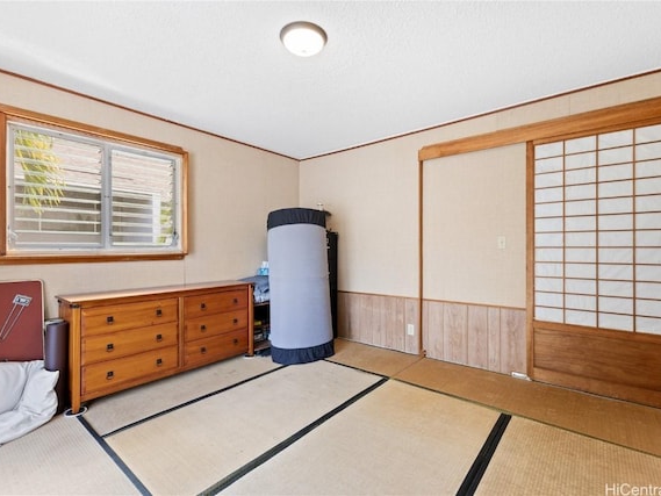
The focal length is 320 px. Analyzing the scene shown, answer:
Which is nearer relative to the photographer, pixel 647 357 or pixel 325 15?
pixel 325 15

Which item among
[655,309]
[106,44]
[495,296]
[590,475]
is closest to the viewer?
[590,475]

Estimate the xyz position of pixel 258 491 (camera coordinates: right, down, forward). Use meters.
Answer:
(-0.35, 1.19, 1.58)

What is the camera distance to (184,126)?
134 inches

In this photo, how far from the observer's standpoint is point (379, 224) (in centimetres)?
393

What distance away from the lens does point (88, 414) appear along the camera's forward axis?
7.55ft

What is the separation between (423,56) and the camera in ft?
7.20

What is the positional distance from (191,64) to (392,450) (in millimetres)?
2848

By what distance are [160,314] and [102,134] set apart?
1.64 m

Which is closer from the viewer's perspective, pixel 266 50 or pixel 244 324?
pixel 266 50

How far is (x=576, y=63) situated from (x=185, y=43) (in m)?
2.66

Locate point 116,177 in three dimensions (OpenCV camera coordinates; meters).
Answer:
(-1.96, -0.65, 2.96)

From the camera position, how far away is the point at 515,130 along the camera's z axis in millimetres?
2950

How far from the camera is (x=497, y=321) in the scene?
10.1 ft

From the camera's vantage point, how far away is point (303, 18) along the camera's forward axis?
6.01 feet

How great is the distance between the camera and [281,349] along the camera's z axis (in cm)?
332

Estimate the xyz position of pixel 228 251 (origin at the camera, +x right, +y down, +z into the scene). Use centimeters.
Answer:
(-121, 4, 383)

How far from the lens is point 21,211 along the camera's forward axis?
244 centimetres

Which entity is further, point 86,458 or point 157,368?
point 157,368

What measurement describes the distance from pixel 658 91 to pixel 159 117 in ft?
13.7

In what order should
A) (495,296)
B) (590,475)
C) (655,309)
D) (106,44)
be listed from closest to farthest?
(590,475) < (106,44) < (655,309) < (495,296)

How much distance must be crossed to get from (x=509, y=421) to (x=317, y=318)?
1.87 meters

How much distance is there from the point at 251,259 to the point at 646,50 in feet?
12.8
